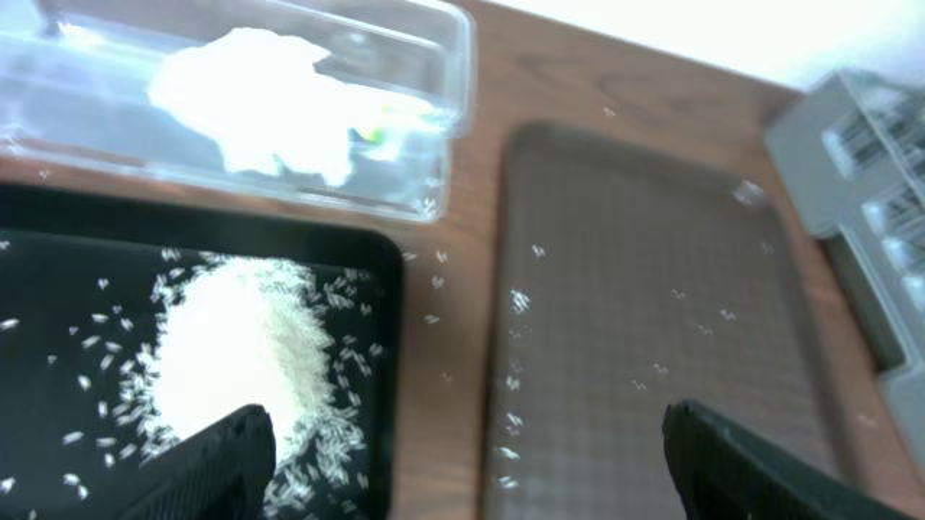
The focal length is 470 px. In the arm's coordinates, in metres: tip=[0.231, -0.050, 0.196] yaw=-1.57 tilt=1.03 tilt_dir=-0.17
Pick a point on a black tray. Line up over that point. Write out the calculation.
Black tray: pixel (84, 239)
Spot straight below the gripper: (358, 503)
Gap right in the image ≈ -0.192 m
Gap up in the image ≈ 0.143 m
Image right, in the arm's axes = (cos(yaw), sin(yaw)) = (cos(-1.57), sin(-1.57)) = (0.001, -1.000)
Image up, in the arm's axes = (-sin(yaw), cos(yaw)) = (1.000, 0.001)
Move = gap right × image right + gap up × image up = -0.192 × (0.001, -1.000) + 0.143 × (1.000, 0.001) = (0.143, 0.192) m
Target = tip + move = (0.231, -0.050) + (0.143, 0.192) = (0.374, 0.142) m
Distance to move = √(0.143² + 0.192²) = 0.239 m
Lined up before the move (within 0.02 m)? 0.239 ≥ 0.02, so no
